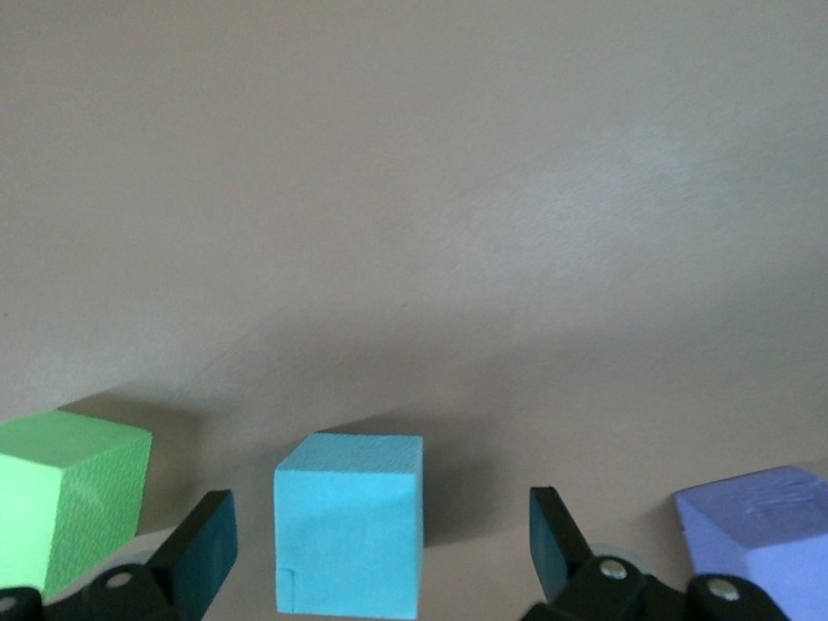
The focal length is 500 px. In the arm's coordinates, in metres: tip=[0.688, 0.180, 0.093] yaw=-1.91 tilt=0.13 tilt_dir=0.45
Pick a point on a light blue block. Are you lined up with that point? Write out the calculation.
Light blue block: at (349, 490)
Where the gripper would land: (413, 421)
Error right in the image ≈ -0.020 m
Error up in the image ≈ -0.015 m
Image right, in the arm's axes = (cos(yaw), sin(yaw)) = (cos(-1.91), sin(-1.91)) = (-0.333, -0.943)
Image up, in the arm's axes = (-sin(yaw), cos(yaw)) = (0.943, -0.333)
Move = error right · image right + error up · image up = -0.020 · (-0.333, -0.943) + (-0.015) · (0.943, -0.333) = (-0.007, 0.024) m
Target = tip + move = (0.688, 0.180) + (-0.007, 0.024) = (0.681, 0.204) m
Distance to move = √((-0.007)² + 0.024²) = 0.025 m
Lined up (within 0.02 m)? 0.025 ≥ 0.02, so no
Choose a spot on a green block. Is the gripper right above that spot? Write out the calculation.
Green block: at (73, 471)
Where the gripper would land: (413, 421)
Error right in the image ≈ -0.148 m
Error up in the image ≈ -0.011 m
Image right, in the arm's axes = (cos(yaw), sin(yaw)) = (cos(-1.91), sin(-1.91)) = (-0.333, -0.943)
Image up, in the arm's axes = (-sin(yaw), cos(yaw)) = (0.943, -0.333)
Move = error right · image right + error up · image up = -0.148 · (-0.333, -0.943) + (-0.011) · (0.943, -0.333) = (0.039, 0.143) m
Target = tip + move = (0.688, 0.180) + (0.039, 0.143) = (0.727, 0.323) m
Distance to move = √(0.039² + 0.143²) = 0.148 m
Lined up (within 0.02 m)? 0.148 ≥ 0.02, so no
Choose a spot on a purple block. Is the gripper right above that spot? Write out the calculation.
Purple block: at (754, 527)
Where the gripper would land: (413, 421)
Error right in the image ≈ 0.149 m
Error up in the image ≈ -0.035 m
Image right, in the arm's axes = (cos(yaw), sin(yaw)) = (cos(-1.91), sin(-1.91)) = (-0.333, -0.943)
Image up, in the arm's axes = (-sin(yaw), cos(yaw)) = (0.943, -0.333)
Move = error right · image right + error up · image up = 0.149 · (-0.333, -0.943) + (-0.035) · (0.943, -0.333) = (-0.083, -0.129) m
Target = tip + move = (0.688, 0.180) + (-0.083, -0.129) = (0.605, 0.051) m
Distance to move = √((-0.083)² + (-0.129)²) = 0.153 m
Lined up (within 0.02 m)? 0.153 ≥ 0.02, so no
